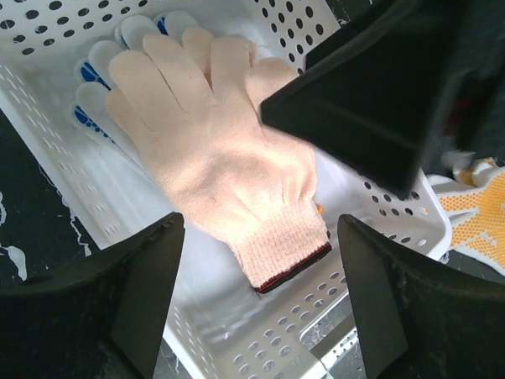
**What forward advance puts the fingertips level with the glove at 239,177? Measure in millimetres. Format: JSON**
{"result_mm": 75}

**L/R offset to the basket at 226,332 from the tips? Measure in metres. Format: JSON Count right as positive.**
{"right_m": -0.028}

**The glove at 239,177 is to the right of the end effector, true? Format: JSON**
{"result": false}

